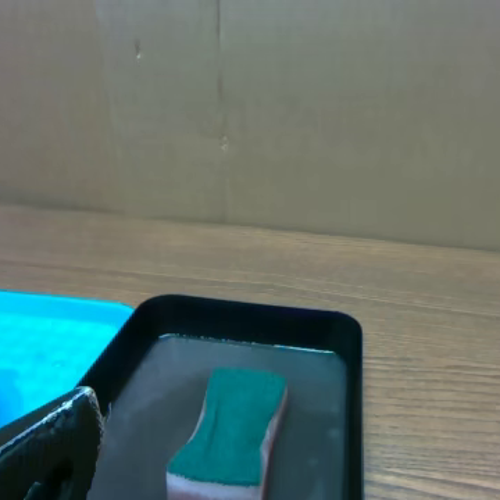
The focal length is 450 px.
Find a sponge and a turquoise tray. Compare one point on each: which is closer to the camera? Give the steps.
Sponge: at (217, 467), depth ≈ 25.3 cm
Turquoise tray: at (20, 340), depth ≈ 38.0 cm
Compare the depths: 25.3 < 38.0
Closer: sponge
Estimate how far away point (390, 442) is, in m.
0.315
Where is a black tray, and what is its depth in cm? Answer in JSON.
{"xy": [204, 318], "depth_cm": 39.2}
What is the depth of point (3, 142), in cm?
62.2
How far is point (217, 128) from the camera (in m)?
0.576
